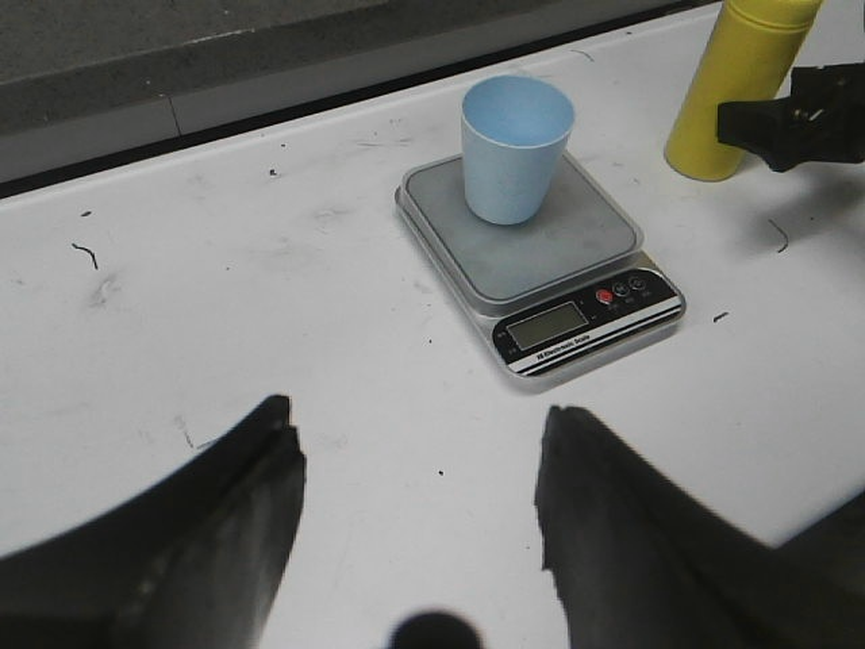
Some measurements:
How wide does the cup located at (x=518, y=118) measure?
Answer:
Approximately 6.6 centimeters.
Please estimate the real-world length of the cup located at (x=518, y=118), taking its longest visible dimension.
Answer:
Approximately 10.0 centimeters.
Report the depth value at the bottle located at (x=758, y=34).
Answer:
Approximately 47.3 centimeters.
If you measured straight from the cup located at (x=518, y=118) to the bottle located at (x=758, y=34) with a ruler, what would you get?
Answer:
Approximately 18.0 centimeters.
